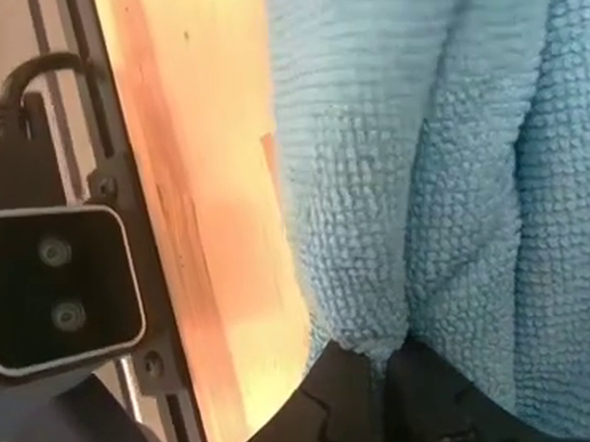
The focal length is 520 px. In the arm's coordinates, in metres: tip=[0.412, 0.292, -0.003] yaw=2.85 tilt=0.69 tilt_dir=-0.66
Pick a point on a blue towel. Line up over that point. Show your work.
Blue towel: at (549, 118)
Going straight down, the gripper lands at: (373, 336)
Error right in the picture ~ 0.034 m
Error up in the picture ~ 0.045 m
Picture right, in the arm's axes = (cos(yaw), sin(yaw)) = (cos(2.85), sin(2.85)) = (-0.958, 0.287)
Picture up, in the arm's axes = (-sin(yaw), cos(yaw)) = (-0.287, -0.958)
Move = error right * picture right + error up * picture up = 0.034 * (-0.958, 0.287) + 0.045 * (-0.287, -0.958) = (-0.045, -0.033) m
New position = tip + move = (0.412, 0.292) + (-0.045, -0.033) = (0.367, 0.259) m
Length of the move = sqrt((-0.045)**2 + (-0.033)**2) = 0.056 m
Lined up before moving (within 0.02 m)? 0.056 >= 0.02, so no
